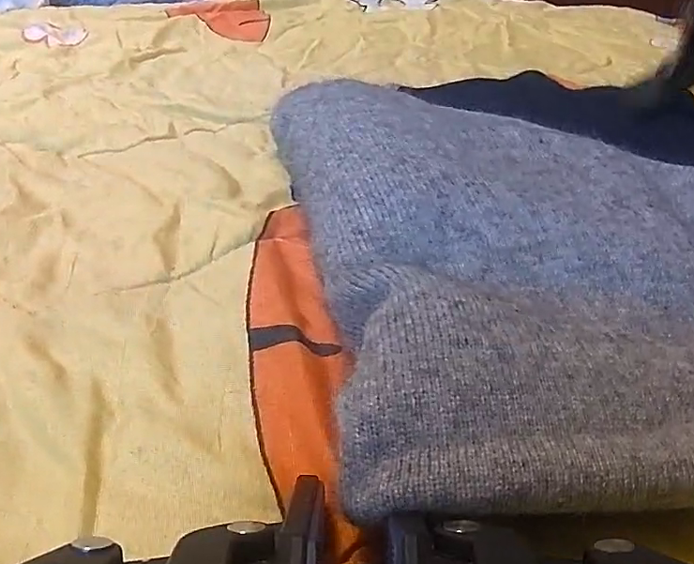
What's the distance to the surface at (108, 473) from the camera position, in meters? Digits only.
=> 0.165
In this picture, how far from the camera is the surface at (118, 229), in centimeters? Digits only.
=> 27.3
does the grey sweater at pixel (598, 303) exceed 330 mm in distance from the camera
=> No
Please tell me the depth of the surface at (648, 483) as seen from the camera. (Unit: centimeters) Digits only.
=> 12.4
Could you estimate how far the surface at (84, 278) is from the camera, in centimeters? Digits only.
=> 24.2
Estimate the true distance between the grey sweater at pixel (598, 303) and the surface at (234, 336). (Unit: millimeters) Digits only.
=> 109
